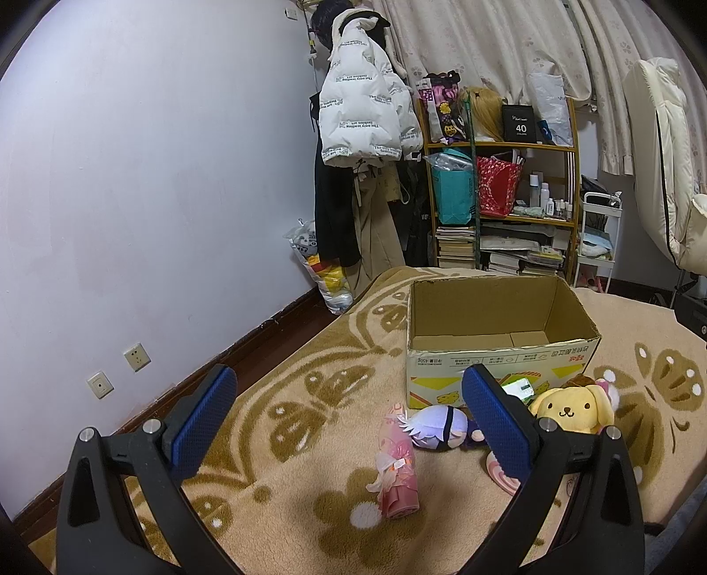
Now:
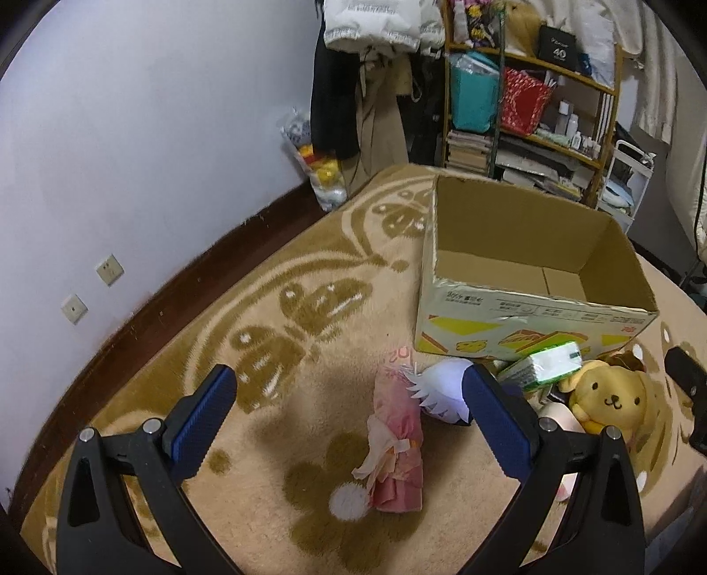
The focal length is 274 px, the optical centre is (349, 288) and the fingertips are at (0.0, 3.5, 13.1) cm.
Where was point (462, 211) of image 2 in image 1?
[434, 304]
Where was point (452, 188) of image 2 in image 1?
[424, 289]
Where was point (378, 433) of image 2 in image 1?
[382, 460]
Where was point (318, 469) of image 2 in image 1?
[341, 494]
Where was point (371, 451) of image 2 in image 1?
[379, 474]
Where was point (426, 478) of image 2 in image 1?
[423, 493]
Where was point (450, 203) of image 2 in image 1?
[423, 301]
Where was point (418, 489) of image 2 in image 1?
[415, 491]
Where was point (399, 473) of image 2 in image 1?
[399, 481]
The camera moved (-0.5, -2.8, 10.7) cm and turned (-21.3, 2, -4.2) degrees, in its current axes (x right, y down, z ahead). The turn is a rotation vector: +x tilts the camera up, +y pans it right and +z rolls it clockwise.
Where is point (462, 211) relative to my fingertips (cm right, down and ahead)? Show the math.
Same point in image 1: (434, 304)
Lens distortion: too large to triangulate
Depth by eye ≈ 26.8 cm
Right of the camera ≈ 12.2 cm
Down from the camera ≈ -8.3 cm
Offset = (right, down, depth) − fingertips = (12.2, -8.3, 26.8) − (0.0, 3.5, 13.1) = (12.2, -11.8, 13.7) cm
If I closed now, would that point be between the fingertips? no
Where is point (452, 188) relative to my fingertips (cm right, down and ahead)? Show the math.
Same point in image 1: (424, 289)
Lens distortion: too large to triangulate
Depth by eye ≈ 25.0 cm
Right of the camera ≈ 10.4 cm
Down from the camera ≈ -10.2 cm
Offset = (right, down, depth) − fingertips = (10.4, -10.2, 25.0) − (0.0, 3.5, 13.1) = (10.4, -13.7, 11.9) cm
If I closed now, would that point be between the fingertips? no
